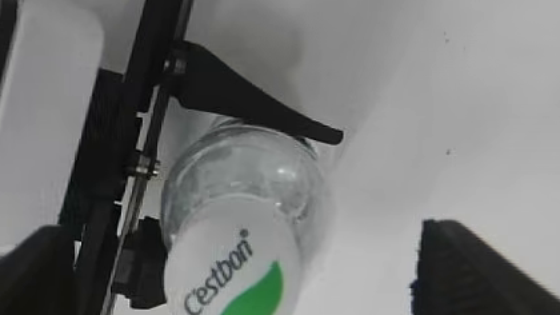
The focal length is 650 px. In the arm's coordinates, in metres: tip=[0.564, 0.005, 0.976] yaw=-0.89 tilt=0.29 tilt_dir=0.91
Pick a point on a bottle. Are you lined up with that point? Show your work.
Bottle: at (244, 207)
Spot straight below the gripper: (255, 230)
Gap right in the picture ≈ -0.002 m
Gap up in the picture ≈ 0.004 m
Picture right, in the arm's axes = (cos(yaw), sin(yaw)) = (cos(-0.89), sin(-0.89)) = (0.629, -0.777)
Picture up, in the arm's axes = (-sin(yaw), cos(yaw)) = (0.777, 0.629)
Move = gap right × picture right + gap up × picture up = -0.002 × (0.629, -0.777) + 0.004 × (0.777, 0.629) = (0.002, 0.004) m
Goal = tip + move = (0.564, 0.005) + (0.002, 0.004) = (0.566, 0.009) m
Distance to move = √(0.002² + 0.004²) = 0.004 m
Lined up (within 0.02 m)? 0.004 < 0.02, so yes
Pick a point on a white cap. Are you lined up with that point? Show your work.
White cap: at (232, 280)
Spot straight below the gripper: (255, 230)
Gap right in the picture ≈ -0.005 m
Gap up in the picture ≈ -0.011 m
Picture right, in the arm's axes = (cos(yaw), sin(yaw)) = (cos(-0.89), sin(-0.89)) = (0.629, -0.777)
Picture up, in the arm's axes = (-sin(yaw), cos(yaw)) = (0.777, 0.629)
Move = gap right × picture right + gap up × picture up = -0.005 × (0.629, -0.777) + (-0.011) × (0.777, 0.629) = (-0.012, -0.003) m
Goal = tip + move = (0.564, 0.005) + (-0.012, -0.003) = (0.552, 0.002) m
Distance to move = √((-0.012)² + (-0.003)²) = 0.012 m
Lined up (within 0.02 m)? 0.012 < 0.02, so yes
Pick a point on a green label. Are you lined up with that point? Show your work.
Green label: at (254, 307)
Spot straight below the gripper: (255, 230)
Gap right in the picture ≈ 0.000 m
Gap up in the picture ≈ -0.017 m
Picture right, in the arm's axes = (cos(yaw), sin(yaw)) = (cos(-0.89), sin(-0.89)) = (0.629, -0.777)
Picture up, in the arm's axes = (-sin(yaw), cos(yaw)) = (0.777, 0.629)
Move = gap right × picture right + gap up × picture up = 0.000 × (0.629, -0.777) + (-0.017) × (0.777, 0.629) = (-0.013, -0.011) m
Goal = tip + move = (0.564, 0.005) + (-0.013, -0.011) = (0.551, -0.006) m
Distance to move = √((-0.013)² + (-0.011)²) = 0.017 m
Lined up (within 0.02 m)? 0.017 < 0.02, so yes
